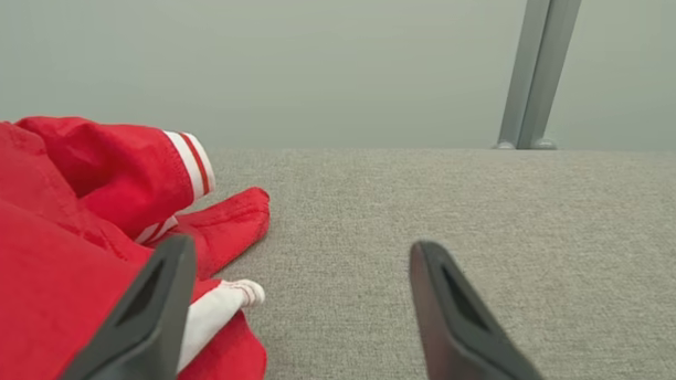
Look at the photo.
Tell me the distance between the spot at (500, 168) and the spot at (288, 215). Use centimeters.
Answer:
About 17.1 centimeters.
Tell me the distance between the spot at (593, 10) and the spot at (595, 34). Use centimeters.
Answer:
About 3.1 centimeters.
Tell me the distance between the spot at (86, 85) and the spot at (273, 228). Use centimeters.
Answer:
About 39.6 centimeters.
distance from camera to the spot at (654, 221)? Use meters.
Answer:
About 0.353 meters.
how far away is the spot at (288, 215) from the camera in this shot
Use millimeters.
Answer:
About 338 millimeters.
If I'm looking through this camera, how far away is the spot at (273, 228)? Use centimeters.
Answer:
About 32.5 centimeters.
